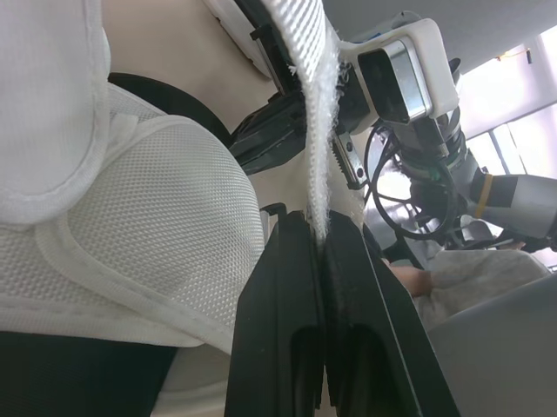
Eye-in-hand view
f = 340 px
Question: Of the spot at [186, 261] and the spot at [296, 276], which sits deeper in the scene? Answer in a sentence.
Answer: I think the spot at [186, 261].

Question: Of the spot at [159, 34] and the spot at [239, 61], which sits deeper in the scene? Answer in a sentence.
Answer: I think the spot at [239, 61].

Question: Of the spot at [270, 255] and the spot at [241, 265], which sits deeper in the scene? Answer in a sentence.
Answer: I think the spot at [241, 265].

Question: Estimate the real-world distance between the spot at [270, 255] and the spot at [239, 61]. Tell me briefly.
Answer: Just about 296 mm.

